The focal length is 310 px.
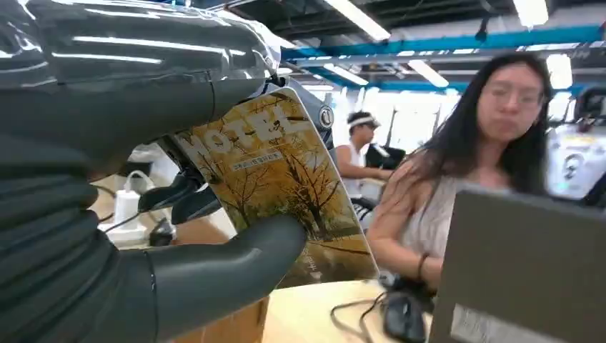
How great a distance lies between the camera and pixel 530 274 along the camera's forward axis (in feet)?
0.660

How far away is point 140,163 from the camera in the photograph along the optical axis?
0.730 metres

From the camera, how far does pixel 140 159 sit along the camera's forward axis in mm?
730

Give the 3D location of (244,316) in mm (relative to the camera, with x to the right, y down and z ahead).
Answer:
(-52, 118, 250)

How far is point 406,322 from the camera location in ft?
1.383

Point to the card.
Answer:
[285,193]

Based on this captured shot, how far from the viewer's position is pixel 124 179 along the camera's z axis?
0.725 meters

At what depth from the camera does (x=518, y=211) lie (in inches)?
7.94

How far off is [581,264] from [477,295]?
0.215 ft

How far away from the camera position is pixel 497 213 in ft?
0.682

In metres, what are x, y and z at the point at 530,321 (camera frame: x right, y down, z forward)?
(0.150, 0.100, 0.204)

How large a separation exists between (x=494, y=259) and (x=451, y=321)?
0.063m

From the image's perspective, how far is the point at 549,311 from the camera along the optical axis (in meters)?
0.198
